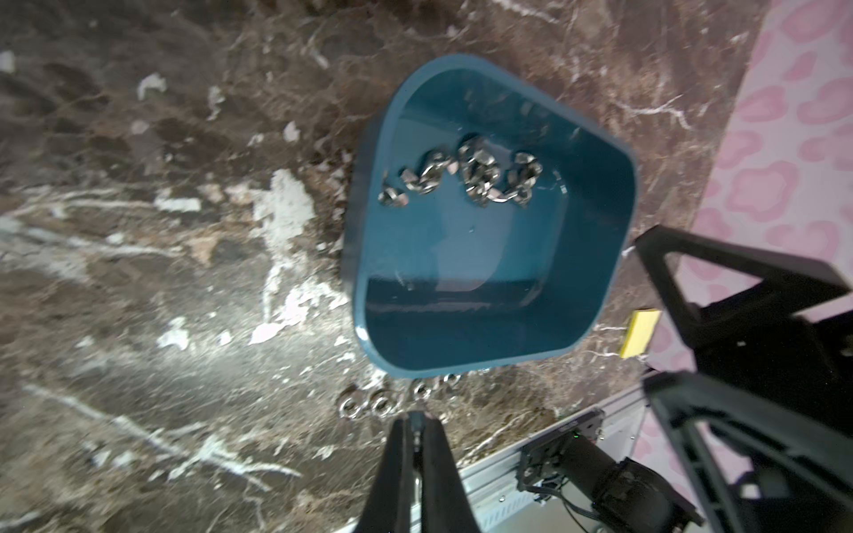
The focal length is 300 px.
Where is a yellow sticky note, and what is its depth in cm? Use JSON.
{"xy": [644, 319], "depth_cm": 48.5}
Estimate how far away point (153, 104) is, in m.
0.139
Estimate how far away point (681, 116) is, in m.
0.379
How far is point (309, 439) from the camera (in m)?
0.232
